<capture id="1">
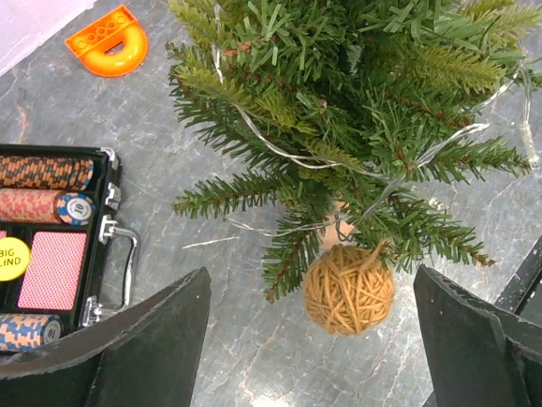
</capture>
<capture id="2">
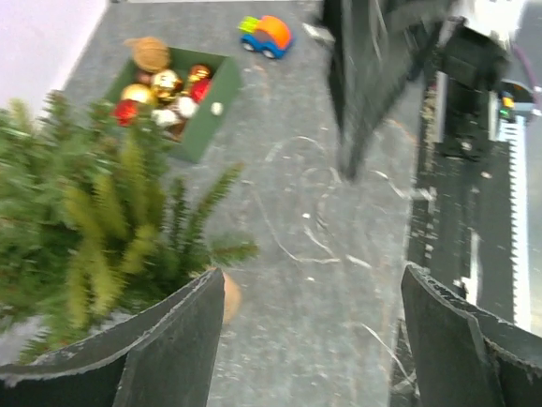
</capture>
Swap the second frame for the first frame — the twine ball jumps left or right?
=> right
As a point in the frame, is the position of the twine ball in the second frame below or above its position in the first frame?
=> above
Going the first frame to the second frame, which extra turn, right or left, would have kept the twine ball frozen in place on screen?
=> left
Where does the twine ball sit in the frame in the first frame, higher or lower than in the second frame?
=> lower
